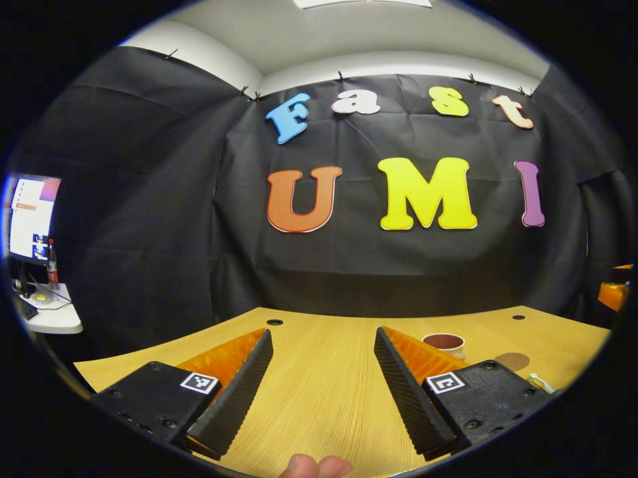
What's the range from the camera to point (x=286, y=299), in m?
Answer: ~0.744 metres.
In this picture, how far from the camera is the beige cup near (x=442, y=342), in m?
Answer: ~0.308 metres.
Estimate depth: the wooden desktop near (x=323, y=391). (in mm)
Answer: ~241 millimetres.
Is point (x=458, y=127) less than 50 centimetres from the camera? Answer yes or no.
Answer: No.
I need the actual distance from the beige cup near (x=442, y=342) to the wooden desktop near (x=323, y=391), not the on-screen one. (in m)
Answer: ~0.242 metres.
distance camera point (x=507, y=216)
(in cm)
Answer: ~52.7 centimetres.
